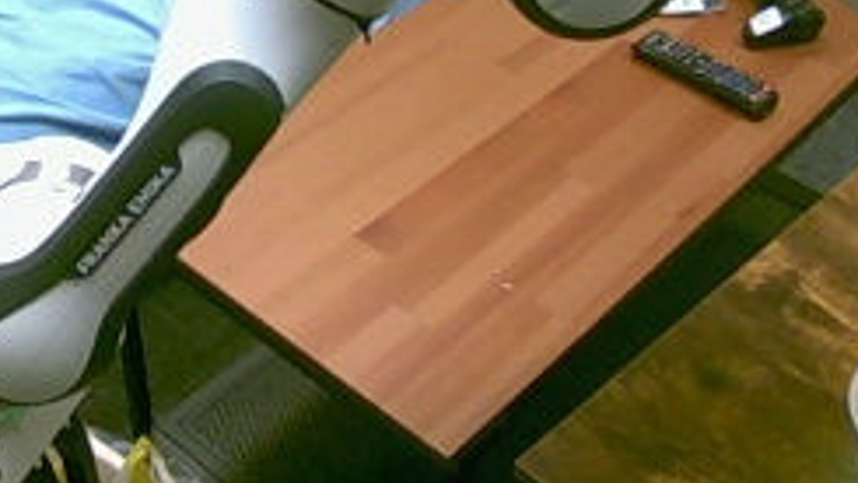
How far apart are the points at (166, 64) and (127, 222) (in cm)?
8.8
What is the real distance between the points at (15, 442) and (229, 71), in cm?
36.5
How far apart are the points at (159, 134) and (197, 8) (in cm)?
7.2
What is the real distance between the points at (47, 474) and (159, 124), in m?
0.369
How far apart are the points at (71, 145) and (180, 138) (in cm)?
16.0
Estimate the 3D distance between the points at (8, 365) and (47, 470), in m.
0.238
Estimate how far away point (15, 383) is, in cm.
78.1
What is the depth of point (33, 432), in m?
0.952
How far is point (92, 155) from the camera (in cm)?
87.4
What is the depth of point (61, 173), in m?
0.849
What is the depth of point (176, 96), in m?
0.742
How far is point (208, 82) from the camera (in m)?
0.737
